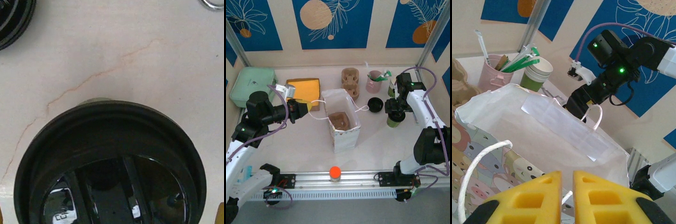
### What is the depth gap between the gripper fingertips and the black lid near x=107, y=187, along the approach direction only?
0.007 meters

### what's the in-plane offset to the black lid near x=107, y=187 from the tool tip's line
left 0.001 meters; up 0.006 meters

